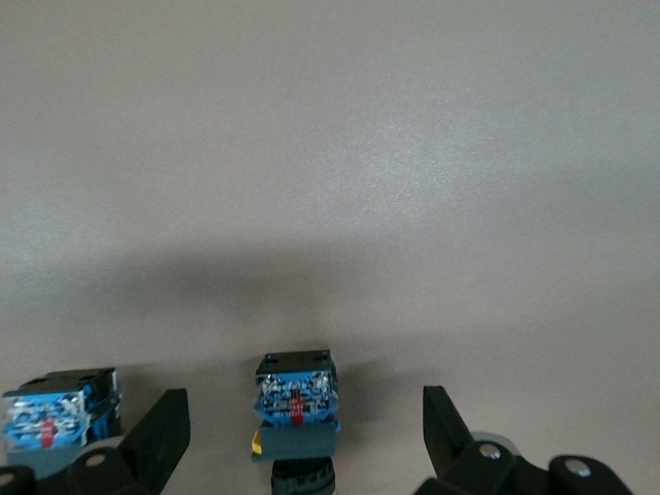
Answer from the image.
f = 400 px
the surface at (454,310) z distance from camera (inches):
7.7
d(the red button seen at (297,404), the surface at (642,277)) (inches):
7.0
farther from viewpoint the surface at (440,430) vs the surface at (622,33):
surface at (622,33)
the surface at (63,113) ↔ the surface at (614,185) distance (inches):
10.4
